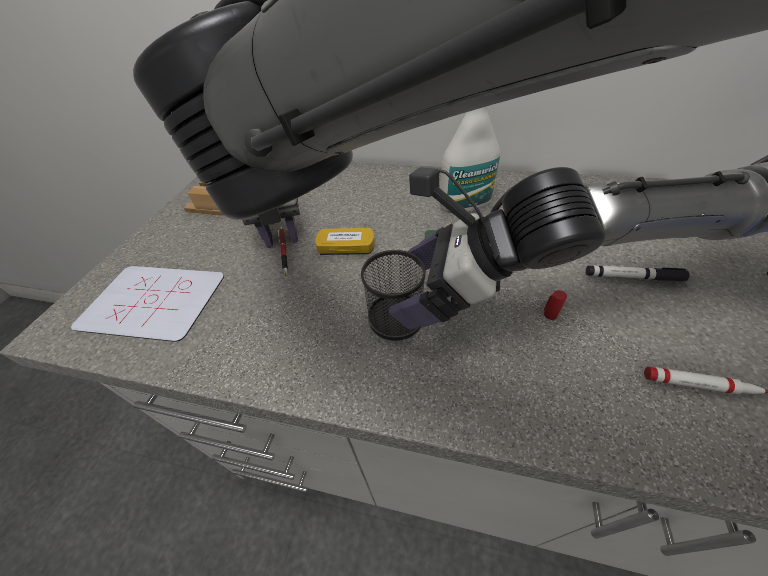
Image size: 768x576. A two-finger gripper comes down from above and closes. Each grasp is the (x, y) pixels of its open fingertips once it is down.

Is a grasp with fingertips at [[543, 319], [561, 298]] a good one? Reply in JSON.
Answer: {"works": true}

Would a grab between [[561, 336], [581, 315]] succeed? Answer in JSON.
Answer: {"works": false, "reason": "misses"}

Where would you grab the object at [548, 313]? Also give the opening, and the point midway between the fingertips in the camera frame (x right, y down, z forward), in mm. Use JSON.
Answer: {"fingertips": [[537, 303], [567, 315]], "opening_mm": 41, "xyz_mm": [236, 30, 472]}

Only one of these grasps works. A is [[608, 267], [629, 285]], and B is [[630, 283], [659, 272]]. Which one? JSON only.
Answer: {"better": "A", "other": "slips"}

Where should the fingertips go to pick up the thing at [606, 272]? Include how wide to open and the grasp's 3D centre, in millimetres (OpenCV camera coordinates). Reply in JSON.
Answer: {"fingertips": [[638, 264], [652, 291]], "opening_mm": 56, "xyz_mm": [398, -16, 514]}

